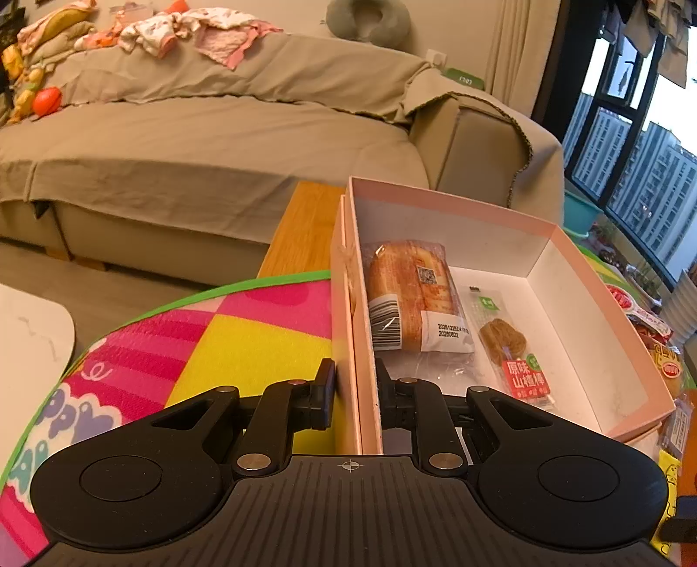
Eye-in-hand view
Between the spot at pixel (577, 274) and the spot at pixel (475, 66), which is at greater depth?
spot at pixel (475, 66)
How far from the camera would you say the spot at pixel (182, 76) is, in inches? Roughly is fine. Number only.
37
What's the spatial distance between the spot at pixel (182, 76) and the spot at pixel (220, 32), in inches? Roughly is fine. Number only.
9
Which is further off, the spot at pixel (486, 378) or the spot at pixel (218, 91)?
spot at pixel (218, 91)
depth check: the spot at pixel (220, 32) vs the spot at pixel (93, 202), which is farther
spot at pixel (220, 32)
